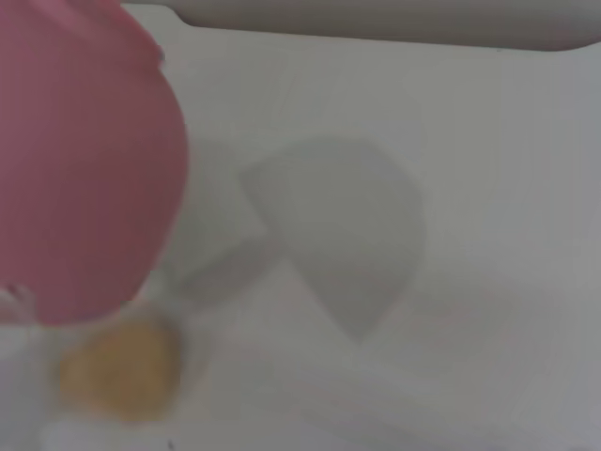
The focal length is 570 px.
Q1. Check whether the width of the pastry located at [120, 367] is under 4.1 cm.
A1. no

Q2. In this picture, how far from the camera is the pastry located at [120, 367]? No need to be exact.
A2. The pastry located at [120, 367] sits about 34 cm away.

